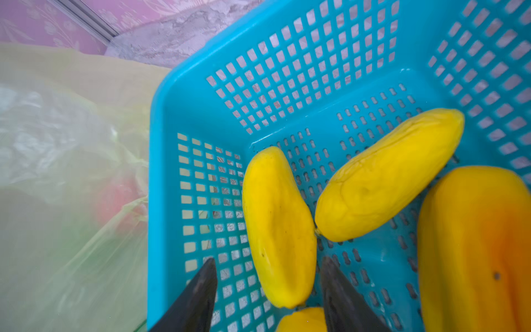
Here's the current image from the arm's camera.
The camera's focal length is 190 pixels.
1. Moving 110 millimeters along the pointing direction, do the gripper's fingertips overshoot the teal basket @ (x=314, y=75)? Write 1 for yes and 0 for no.
0
2. Please state how far the teal basket @ (x=314, y=75) has to travel left/right, up/down and forward/back, in directions relative to the camera, to get to the yellow oblong fruit @ (x=380, y=180). (Unit: millimetres)
33 millimeters right, 91 millimeters down and 51 millimeters back
